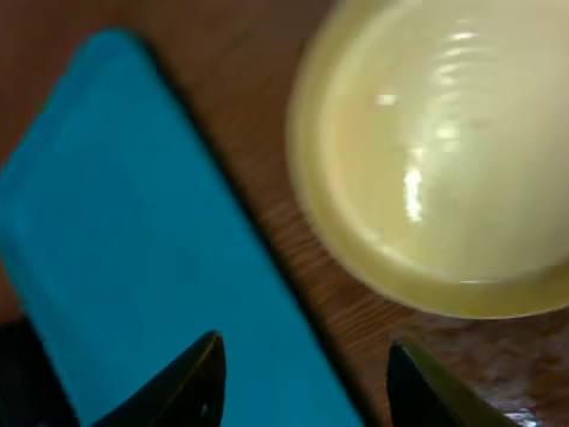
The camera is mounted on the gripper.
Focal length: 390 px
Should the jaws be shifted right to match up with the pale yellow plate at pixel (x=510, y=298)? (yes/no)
yes

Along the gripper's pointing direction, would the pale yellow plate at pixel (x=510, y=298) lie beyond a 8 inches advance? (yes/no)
no

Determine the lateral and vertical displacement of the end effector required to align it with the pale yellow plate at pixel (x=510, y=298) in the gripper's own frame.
4.2 inches right, then 2.1 inches down

